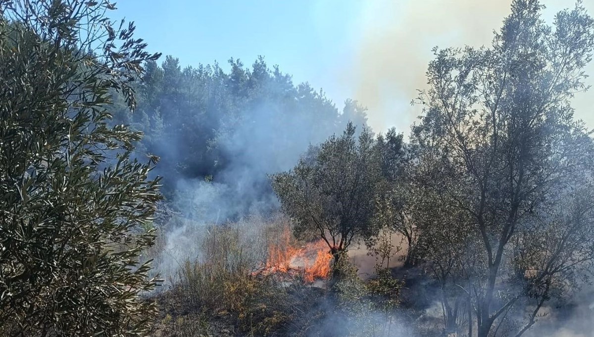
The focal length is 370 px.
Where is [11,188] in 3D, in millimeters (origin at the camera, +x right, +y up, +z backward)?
(-2135, -146, -2756)

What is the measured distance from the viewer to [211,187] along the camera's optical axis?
2888 cm

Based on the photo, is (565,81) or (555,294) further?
(555,294)

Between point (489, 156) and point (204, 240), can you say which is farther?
point (204, 240)

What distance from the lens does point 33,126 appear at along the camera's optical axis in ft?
9.89

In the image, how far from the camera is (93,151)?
3816mm

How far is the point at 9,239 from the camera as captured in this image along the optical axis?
2.68 m

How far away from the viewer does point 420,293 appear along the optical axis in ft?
40.0

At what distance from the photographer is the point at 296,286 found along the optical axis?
12.1 meters

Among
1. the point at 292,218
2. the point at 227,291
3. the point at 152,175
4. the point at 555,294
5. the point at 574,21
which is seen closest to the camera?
the point at 574,21

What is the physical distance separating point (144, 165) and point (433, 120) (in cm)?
551

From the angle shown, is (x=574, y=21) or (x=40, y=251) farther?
(x=574, y=21)

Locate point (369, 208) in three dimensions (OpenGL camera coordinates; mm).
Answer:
(2532, -1408, -12859)

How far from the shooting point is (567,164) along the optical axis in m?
6.19

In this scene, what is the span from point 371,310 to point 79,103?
6.50m

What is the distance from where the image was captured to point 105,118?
386 centimetres

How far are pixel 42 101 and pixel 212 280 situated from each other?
1002 centimetres

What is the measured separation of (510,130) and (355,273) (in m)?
4.13

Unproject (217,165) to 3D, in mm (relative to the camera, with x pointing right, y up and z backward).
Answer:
(-6993, 238, -32219)

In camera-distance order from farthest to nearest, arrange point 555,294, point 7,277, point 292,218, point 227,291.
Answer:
point 292,218 → point 227,291 → point 555,294 → point 7,277

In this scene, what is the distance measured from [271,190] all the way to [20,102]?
2601cm

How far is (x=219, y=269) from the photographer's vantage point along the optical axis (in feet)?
40.5

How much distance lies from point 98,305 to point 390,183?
12511 mm
